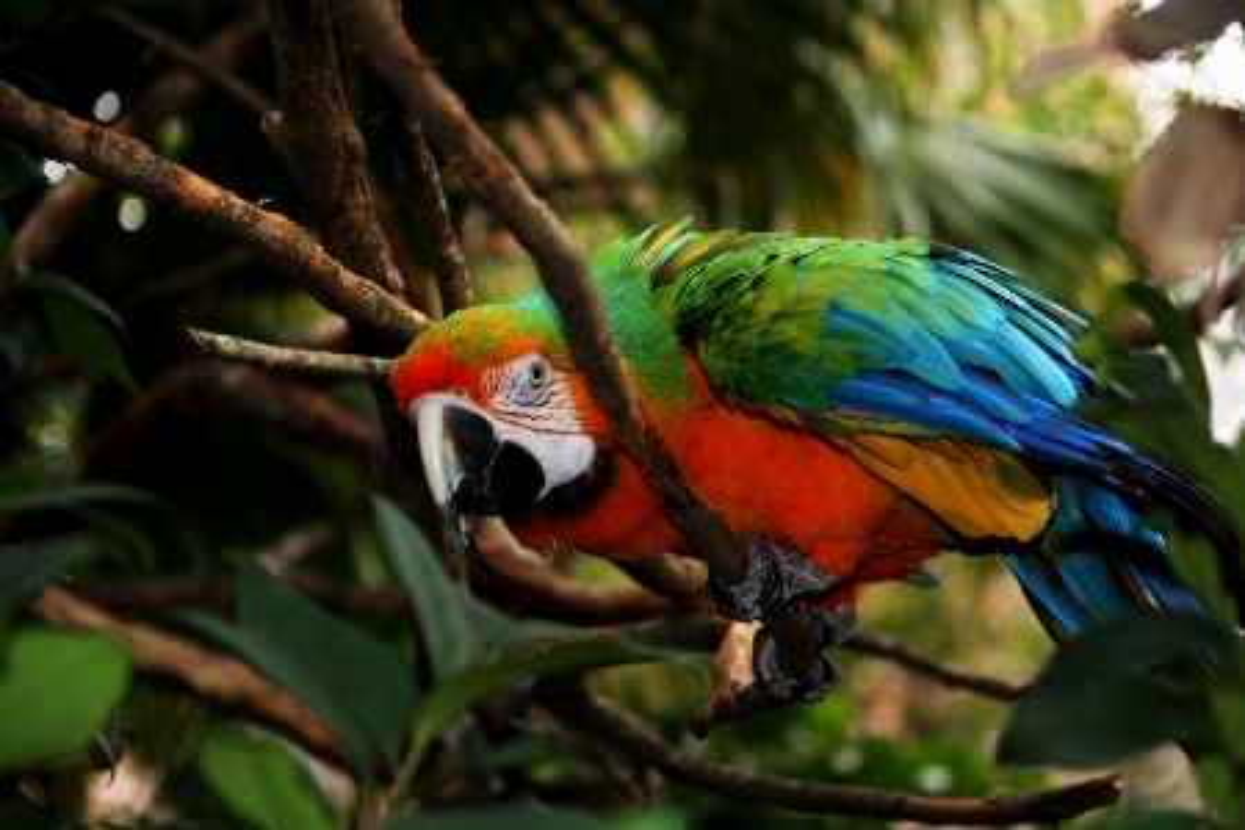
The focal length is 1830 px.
The camera sees the large leaf at (518, 670) at a depth of 918 millimetres.
